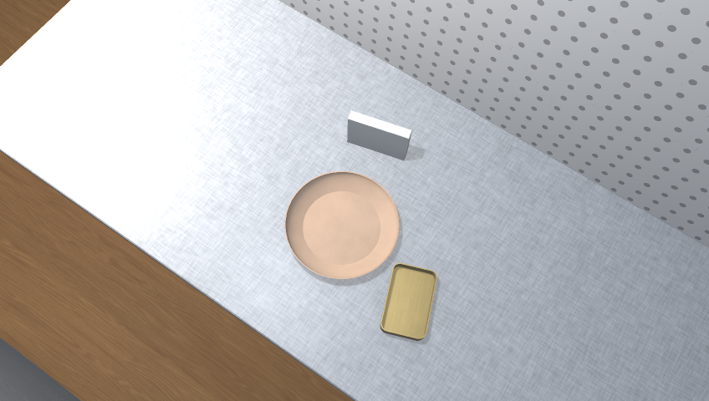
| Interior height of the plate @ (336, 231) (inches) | 0.8 inches |
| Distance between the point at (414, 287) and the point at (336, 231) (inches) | 6.1 inches |
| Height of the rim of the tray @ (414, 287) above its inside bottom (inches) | 0.7 inches |
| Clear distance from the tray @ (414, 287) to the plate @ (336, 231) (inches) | 0.6 inches |
